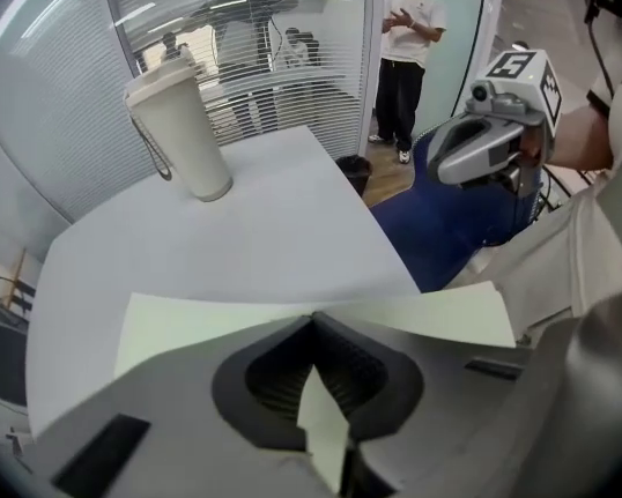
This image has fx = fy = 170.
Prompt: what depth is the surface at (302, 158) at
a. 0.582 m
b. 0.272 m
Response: b.

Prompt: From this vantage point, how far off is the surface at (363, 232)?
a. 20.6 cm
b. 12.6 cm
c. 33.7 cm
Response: a.

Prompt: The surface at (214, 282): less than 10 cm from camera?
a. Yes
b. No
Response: b.

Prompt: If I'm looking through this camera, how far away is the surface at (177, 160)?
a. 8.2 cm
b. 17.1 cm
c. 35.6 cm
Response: b.

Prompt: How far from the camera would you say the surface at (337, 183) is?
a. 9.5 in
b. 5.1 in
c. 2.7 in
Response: a.

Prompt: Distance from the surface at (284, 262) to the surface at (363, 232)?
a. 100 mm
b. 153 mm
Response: a.

